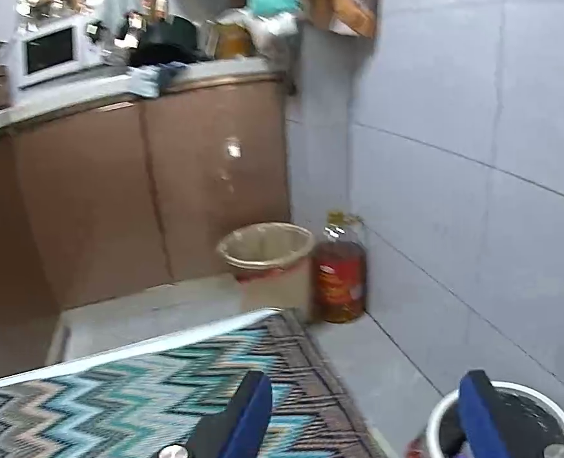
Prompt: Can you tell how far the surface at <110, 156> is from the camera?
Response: about 116.3 centimeters

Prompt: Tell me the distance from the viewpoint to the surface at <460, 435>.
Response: about 60.0 centimeters

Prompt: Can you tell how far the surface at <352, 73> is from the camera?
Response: about 108.8 centimeters

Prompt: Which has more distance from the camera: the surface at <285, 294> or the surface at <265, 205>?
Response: the surface at <265, 205>

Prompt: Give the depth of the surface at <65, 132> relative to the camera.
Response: about 109.1 centimeters

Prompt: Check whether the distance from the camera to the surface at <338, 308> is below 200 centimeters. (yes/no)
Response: yes

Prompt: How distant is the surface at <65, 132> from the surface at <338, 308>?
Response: about 103.9 centimeters

